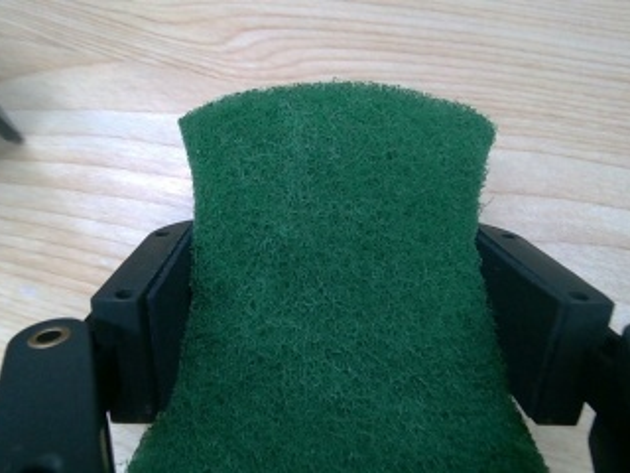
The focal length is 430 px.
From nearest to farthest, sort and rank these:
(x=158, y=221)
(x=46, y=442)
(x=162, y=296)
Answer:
1. (x=46, y=442)
2. (x=162, y=296)
3. (x=158, y=221)

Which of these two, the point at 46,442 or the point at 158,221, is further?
the point at 158,221

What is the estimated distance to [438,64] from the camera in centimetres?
15.1

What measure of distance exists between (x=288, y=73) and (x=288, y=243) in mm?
88

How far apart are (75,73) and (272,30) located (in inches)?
2.86

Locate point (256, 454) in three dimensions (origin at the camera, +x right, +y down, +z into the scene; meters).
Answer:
(-0.010, 0.037, 0.071)

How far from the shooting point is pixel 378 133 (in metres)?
0.089

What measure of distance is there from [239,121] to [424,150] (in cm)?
3.9

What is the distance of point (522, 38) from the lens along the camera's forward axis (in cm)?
15.6

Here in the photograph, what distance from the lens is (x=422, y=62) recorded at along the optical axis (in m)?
0.152

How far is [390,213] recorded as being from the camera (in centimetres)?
8.5

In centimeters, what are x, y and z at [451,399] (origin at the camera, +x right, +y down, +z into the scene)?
(2.4, 2.8, 7.6)

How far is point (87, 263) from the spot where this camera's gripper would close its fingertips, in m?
0.070

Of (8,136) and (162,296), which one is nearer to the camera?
(162,296)

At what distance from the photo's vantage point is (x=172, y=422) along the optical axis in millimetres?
75

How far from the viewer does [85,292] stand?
0.384 ft

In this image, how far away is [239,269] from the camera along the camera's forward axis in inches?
3.26

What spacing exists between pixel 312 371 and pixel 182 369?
0.025 metres

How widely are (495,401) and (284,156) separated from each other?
0.060 meters

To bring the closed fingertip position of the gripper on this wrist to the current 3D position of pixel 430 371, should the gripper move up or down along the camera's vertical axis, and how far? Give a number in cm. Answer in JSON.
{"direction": "down", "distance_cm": 1.8}

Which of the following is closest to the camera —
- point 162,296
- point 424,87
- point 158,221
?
point 162,296

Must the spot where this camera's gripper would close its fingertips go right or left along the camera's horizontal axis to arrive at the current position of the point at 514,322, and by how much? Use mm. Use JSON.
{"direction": "right", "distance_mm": 32}

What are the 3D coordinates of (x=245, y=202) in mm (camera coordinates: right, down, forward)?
(-14, -7, 85)

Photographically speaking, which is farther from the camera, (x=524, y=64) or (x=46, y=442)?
(x=524, y=64)

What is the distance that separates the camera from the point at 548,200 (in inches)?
5.17

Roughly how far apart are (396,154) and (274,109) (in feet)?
0.089

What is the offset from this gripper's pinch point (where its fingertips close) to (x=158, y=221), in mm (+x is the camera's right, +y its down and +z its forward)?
(-50, -11, 13)
